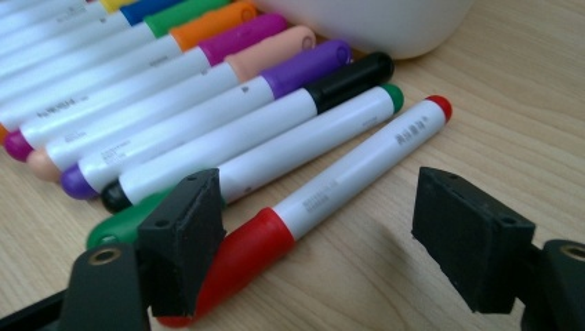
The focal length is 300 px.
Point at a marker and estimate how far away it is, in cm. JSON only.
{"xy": [50, 160], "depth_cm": 11.4}
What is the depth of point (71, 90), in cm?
13.3
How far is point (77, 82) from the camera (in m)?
0.134
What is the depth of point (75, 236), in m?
0.114
